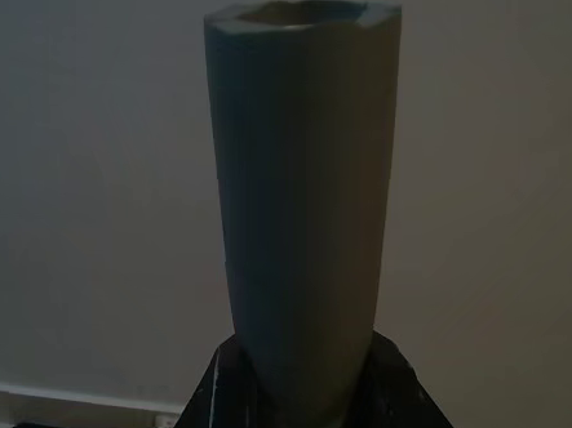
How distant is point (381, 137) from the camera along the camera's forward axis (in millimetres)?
65

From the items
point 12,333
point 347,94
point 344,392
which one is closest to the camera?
point 347,94

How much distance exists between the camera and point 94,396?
0.85 meters

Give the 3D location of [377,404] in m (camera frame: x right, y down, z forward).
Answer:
(0.013, 0.027, 0.073)

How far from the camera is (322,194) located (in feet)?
0.21

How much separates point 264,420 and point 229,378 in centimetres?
1.4

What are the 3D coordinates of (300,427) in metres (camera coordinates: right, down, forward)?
(0.002, 0.033, 0.080)

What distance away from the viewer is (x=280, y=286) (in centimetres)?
6.8

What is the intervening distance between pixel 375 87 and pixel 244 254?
26 millimetres

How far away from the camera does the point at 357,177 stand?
64 millimetres

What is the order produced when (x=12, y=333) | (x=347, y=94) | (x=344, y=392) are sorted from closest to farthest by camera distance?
(x=347, y=94), (x=344, y=392), (x=12, y=333)

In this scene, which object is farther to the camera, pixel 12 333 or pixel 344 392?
pixel 12 333

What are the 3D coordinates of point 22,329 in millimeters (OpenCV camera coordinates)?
(-419, 183, 801)

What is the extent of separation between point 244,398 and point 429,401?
0.087ft

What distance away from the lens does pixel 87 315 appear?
781 millimetres

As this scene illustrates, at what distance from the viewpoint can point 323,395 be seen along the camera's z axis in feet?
0.26

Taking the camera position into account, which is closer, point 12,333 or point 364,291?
point 364,291

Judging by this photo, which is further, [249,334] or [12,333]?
[12,333]

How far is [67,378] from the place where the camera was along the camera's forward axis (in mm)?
837

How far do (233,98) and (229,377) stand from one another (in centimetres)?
3.8

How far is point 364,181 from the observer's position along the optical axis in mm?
65

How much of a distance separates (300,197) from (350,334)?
0.02 meters
